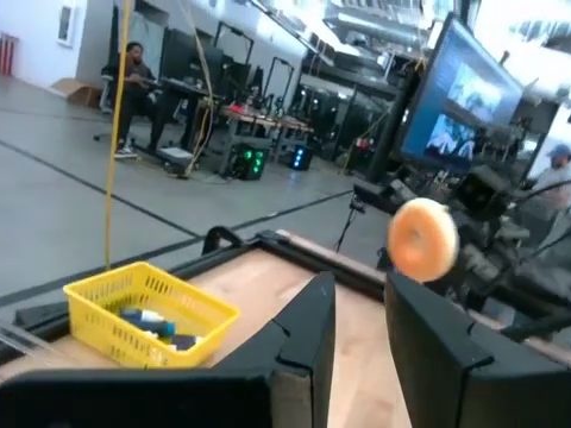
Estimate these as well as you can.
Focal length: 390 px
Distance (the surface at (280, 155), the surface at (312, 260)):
17.0 feet.
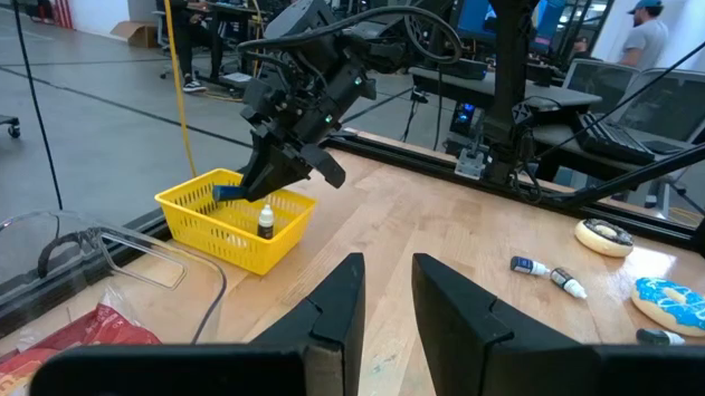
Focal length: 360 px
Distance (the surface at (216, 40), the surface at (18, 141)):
7.2 feet.
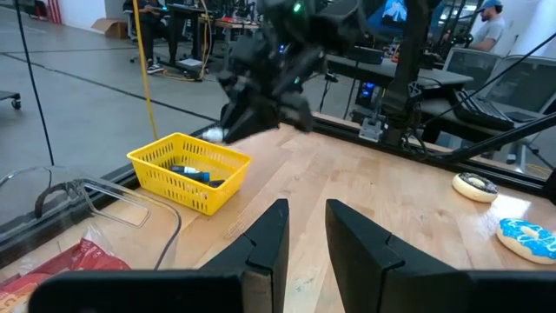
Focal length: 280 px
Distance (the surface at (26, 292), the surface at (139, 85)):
12.3 feet.
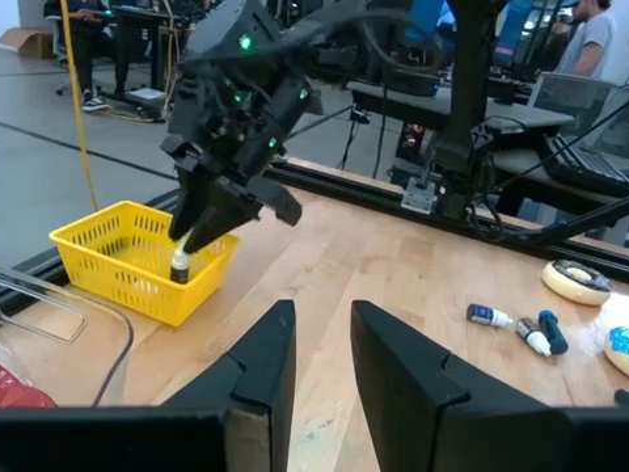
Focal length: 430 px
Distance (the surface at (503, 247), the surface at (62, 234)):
2.1 feet.
